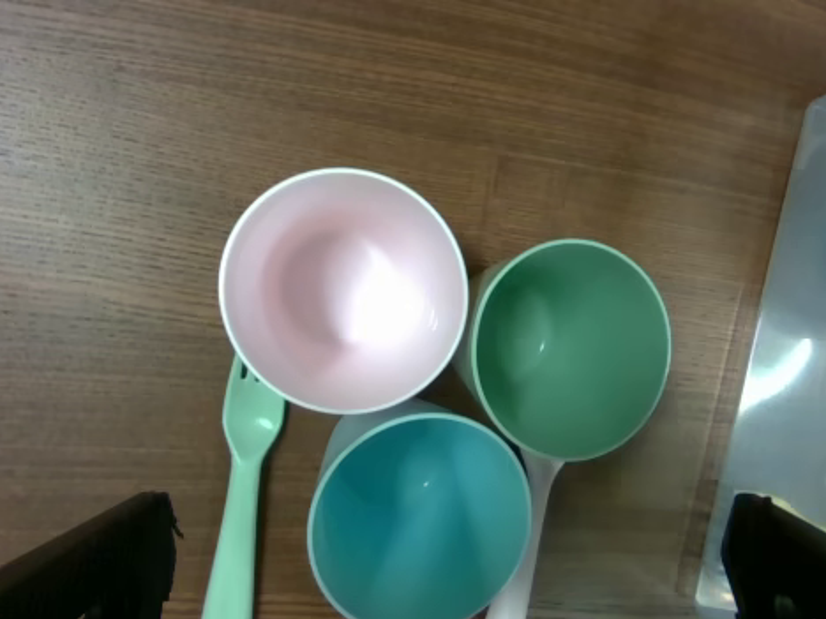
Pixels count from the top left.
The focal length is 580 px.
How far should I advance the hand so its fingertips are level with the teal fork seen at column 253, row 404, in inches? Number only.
5.3
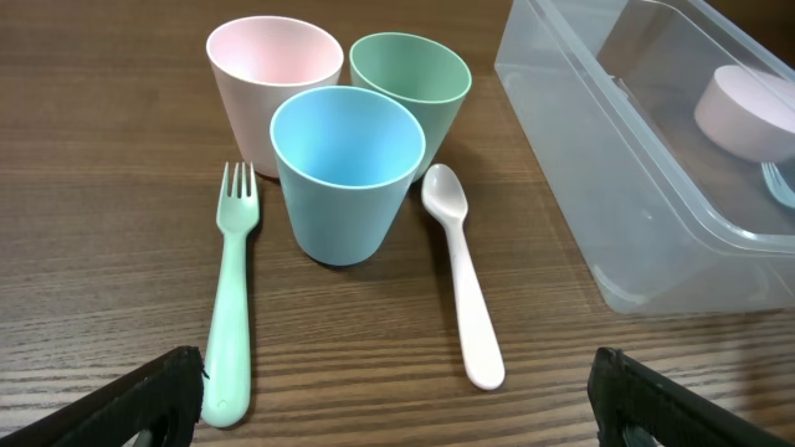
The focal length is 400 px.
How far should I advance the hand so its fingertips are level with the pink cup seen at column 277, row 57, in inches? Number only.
8.6
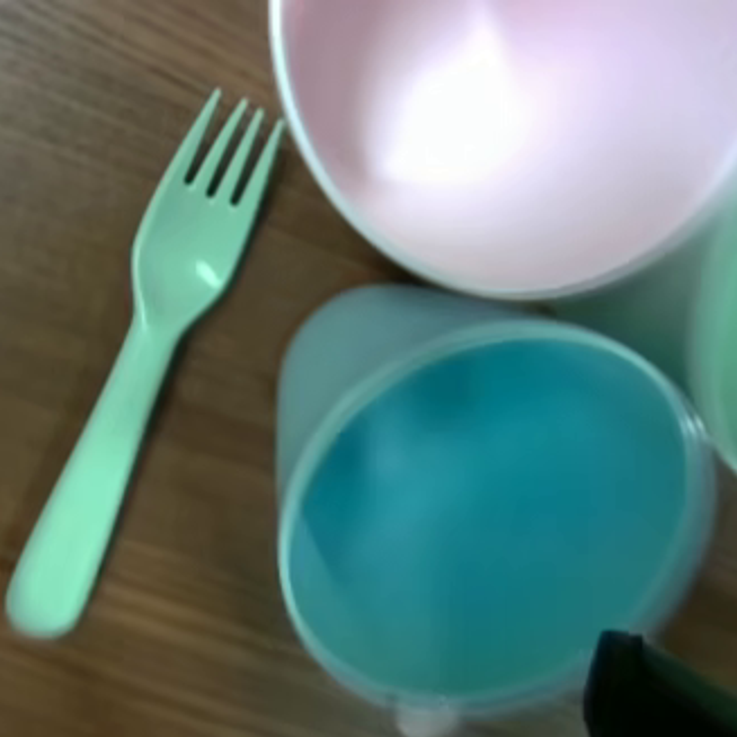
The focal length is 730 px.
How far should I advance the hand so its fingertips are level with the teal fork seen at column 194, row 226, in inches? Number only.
4.3
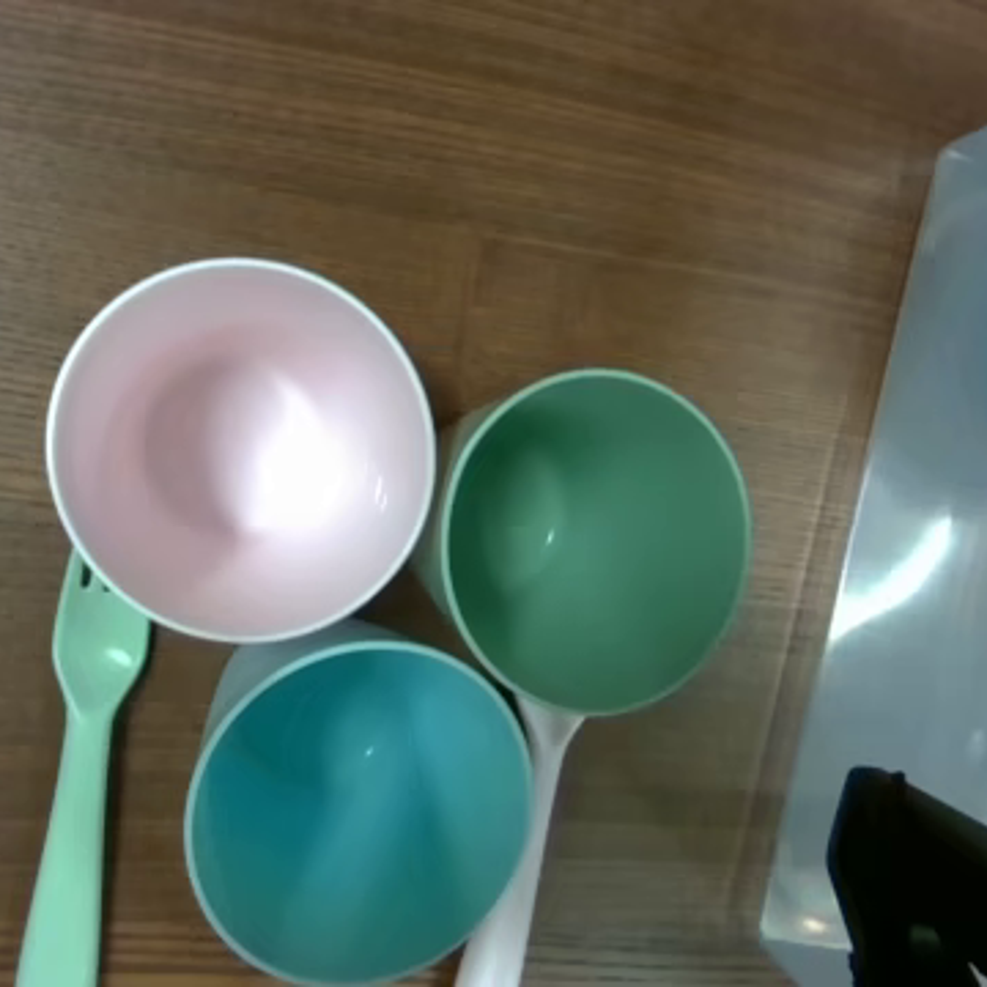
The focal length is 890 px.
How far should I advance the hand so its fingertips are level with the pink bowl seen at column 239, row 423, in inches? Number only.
6.6
